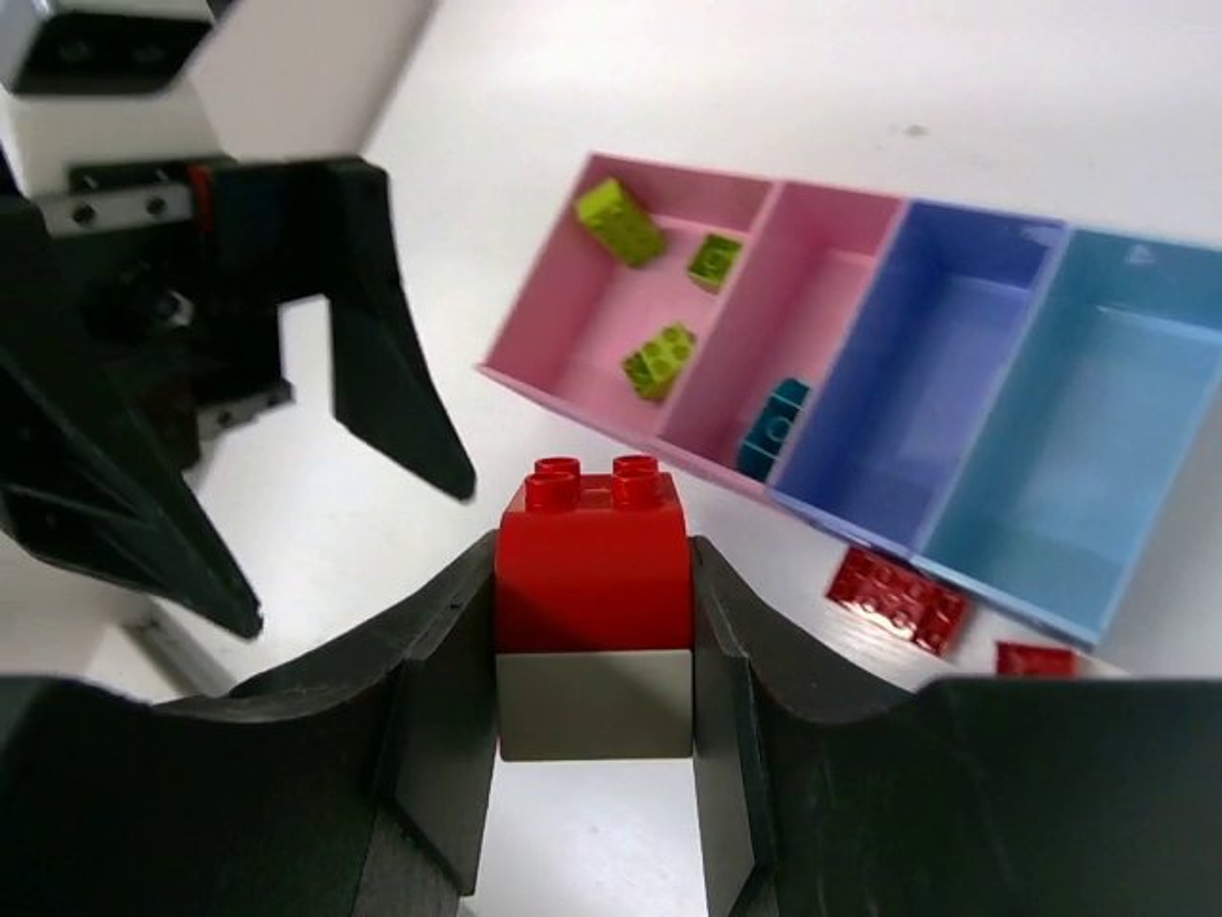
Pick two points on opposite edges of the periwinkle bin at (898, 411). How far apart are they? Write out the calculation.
True size ≈ 17.1 cm
Edges: (835, 532), (995, 212)
Apparent size = √((995 - 835)² + (532 - 212)²) = 358 px
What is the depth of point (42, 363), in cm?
18.1
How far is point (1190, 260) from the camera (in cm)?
30.8
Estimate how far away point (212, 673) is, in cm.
65.4
